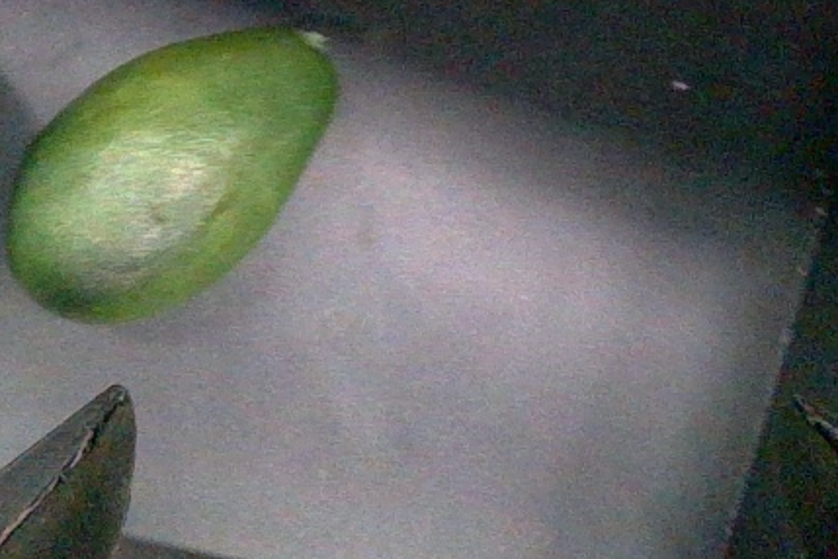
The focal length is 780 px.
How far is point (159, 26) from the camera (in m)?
0.206
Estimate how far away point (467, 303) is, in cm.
22.4
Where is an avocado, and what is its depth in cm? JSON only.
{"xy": [165, 178], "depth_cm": 16.5}
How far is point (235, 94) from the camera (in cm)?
17.1
